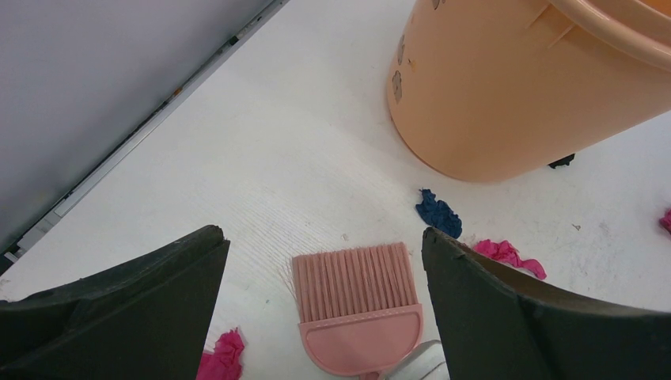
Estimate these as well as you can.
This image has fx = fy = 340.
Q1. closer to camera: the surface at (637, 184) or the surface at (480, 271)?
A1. The surface at (480, 271), I think.

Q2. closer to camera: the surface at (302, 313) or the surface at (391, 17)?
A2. The surface at (302, 313), I think.

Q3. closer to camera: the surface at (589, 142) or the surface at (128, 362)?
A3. The surface at (128, 362), I think.

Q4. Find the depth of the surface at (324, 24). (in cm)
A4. The camera is 43.5 centimetres from the surface at (324, 24).

